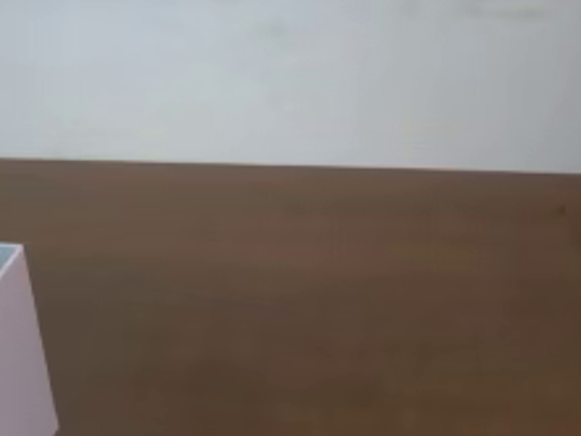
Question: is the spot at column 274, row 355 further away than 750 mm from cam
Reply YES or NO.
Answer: NO

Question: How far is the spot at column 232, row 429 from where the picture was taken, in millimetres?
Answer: Around 369 mm

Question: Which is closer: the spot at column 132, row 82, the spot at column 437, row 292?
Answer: The spot at column 437, row 292

